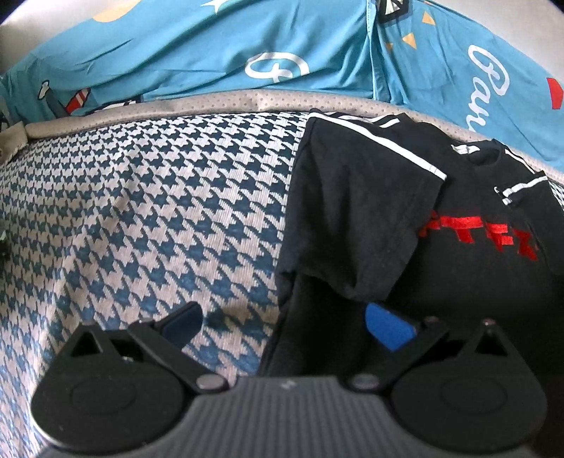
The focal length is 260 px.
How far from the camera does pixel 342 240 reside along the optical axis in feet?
0.55

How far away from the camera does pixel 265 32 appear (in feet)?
0.75

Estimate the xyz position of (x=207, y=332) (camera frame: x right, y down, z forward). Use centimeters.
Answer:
(-4.9, 5.3, 14.6)

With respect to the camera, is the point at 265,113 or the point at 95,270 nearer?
the point at 95,270

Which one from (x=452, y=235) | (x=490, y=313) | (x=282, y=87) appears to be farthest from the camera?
(x=282, y=87)

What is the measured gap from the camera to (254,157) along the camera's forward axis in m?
0.22

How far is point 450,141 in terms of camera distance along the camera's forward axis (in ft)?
0.78

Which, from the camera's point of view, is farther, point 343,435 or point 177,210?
point 177,210

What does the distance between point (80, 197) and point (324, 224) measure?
0.24m

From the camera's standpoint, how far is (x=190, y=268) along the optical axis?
16.7cm

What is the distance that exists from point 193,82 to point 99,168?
15.6 centimetres

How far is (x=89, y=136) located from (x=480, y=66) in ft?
1.72

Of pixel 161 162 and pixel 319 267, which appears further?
pixel 161 162

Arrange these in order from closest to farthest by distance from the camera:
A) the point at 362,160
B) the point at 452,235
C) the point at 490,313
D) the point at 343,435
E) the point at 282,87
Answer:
the point at 343,435, the point at 490,313, the point at 452,235, the point at 362,160, the point at 282,87

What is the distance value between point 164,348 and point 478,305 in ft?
0.61

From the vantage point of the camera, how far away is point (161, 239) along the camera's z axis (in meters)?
0.18

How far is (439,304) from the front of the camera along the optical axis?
0.480 ft

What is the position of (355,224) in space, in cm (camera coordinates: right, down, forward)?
(4.6, -1.2, 17.5)

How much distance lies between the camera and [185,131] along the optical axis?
0.25 metres

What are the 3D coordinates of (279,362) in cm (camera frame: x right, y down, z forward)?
(-0.4, 6.0, 12.3)

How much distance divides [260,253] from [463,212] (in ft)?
0.57

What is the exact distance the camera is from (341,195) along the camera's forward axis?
0.615ft

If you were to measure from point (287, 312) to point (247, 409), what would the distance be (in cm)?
9.1
